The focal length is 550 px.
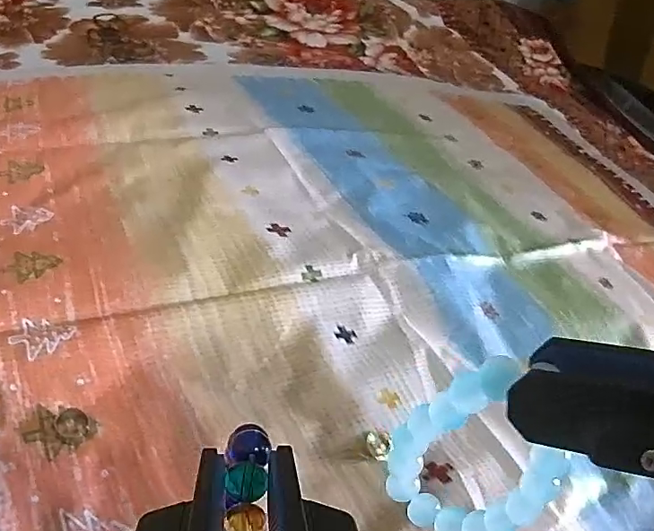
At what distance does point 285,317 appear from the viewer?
366 millimetres

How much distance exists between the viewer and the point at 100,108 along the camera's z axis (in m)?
0.542

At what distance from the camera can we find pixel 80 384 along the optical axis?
28.4cm

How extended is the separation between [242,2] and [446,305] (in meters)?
0.706

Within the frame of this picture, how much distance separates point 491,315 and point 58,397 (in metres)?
0.330

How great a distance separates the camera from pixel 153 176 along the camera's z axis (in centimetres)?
46.4

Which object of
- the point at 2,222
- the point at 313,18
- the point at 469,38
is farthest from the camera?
the point at 469,38

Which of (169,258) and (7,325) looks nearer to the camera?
(7,325)

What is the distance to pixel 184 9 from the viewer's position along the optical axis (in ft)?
2.701

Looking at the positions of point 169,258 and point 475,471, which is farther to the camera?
point 169,258

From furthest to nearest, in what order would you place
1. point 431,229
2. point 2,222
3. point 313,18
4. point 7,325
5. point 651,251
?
point 313,18 → point 651,251 → point 431,229 → point 2,222 → point 7,325

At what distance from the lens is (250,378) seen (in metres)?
0.322

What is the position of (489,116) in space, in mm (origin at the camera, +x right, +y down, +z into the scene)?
(273, -250, 868)

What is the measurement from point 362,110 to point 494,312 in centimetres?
37.2

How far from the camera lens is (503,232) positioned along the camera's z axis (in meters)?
0.546

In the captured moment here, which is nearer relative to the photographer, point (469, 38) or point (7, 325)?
point (7, 325)

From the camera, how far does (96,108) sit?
53.9 centimetres

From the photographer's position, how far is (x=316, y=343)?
0.357m

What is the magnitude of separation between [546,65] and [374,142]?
0.715 m

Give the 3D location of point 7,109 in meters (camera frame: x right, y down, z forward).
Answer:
(-0.329, -0.176, 0.499)

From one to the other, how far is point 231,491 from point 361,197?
16.62 inches

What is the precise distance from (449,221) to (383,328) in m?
0.180

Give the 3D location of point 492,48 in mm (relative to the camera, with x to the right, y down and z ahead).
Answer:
(368, -472, 1098)
